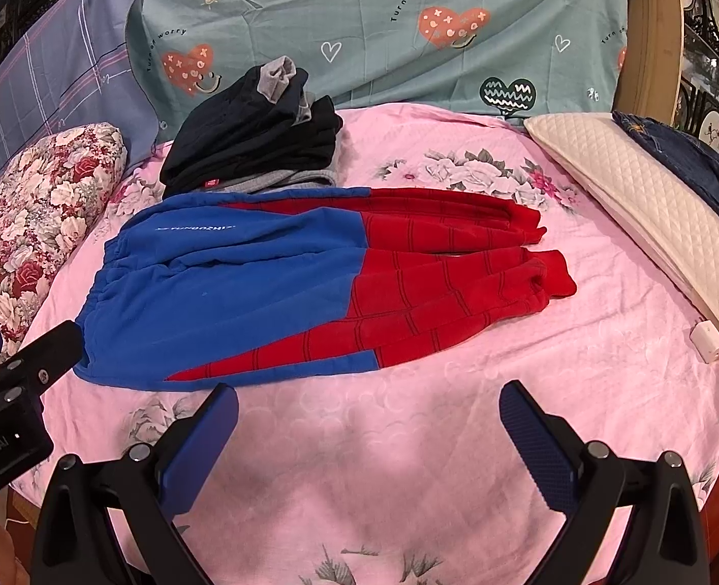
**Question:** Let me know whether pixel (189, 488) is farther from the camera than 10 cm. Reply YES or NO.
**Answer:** NO

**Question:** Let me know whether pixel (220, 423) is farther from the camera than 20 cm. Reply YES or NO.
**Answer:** NO

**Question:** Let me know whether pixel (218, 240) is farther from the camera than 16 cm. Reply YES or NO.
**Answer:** YES

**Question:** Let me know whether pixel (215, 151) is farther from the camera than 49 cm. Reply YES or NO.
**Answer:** NO

